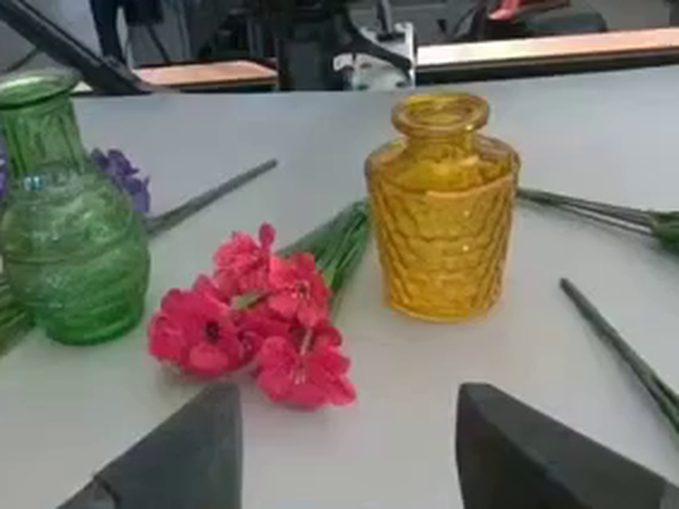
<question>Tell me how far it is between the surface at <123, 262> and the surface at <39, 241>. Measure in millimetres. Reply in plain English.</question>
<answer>The distance of the surface at <123, 262> from the surface at <39, 241> is about 42 mm.</answer>
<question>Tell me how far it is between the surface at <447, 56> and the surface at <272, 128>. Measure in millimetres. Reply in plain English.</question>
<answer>The distance of the surface at <447, 56> from the surface at <272, 128> is about 181 mm.</answer>
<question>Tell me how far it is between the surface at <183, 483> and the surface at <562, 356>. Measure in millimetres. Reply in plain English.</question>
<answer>The distance of the surface at <183, 483> from the surface at <562, 356> is about 315 mm.</answer>
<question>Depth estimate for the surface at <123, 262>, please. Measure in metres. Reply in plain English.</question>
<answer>The distance from the camera to the surface at <123, 262> is 0.382 m.</answer>
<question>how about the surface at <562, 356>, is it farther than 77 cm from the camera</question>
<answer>No.</answer>
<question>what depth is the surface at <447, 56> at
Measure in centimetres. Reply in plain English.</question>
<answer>The distance between the lens and the surface at <447, 56> is 69.8 cm.</answer>
